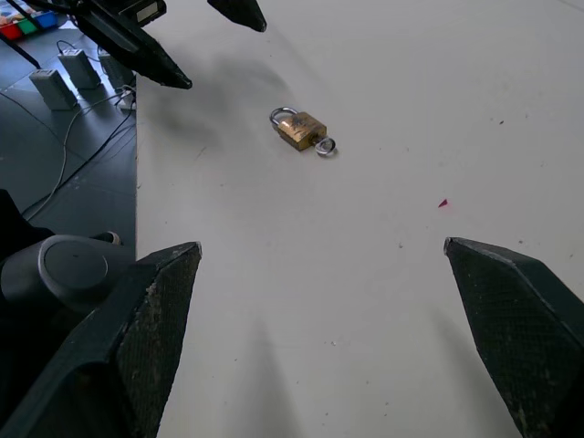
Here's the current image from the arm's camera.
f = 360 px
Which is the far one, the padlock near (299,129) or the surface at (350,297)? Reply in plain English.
Between the padlock near (299,129) and the surface at (350,297), the object deeper in the scene is the padlock near (299,129).
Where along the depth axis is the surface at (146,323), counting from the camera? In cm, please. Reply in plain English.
The z-distance from the camera to the surface at (146,323) is 6.7 centimetres.
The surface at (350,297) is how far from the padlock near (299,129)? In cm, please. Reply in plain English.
A straight line from the padlock near (299,129) to the surface at (350,297) would be 11.6 centimetres long.
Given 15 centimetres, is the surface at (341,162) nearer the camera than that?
No
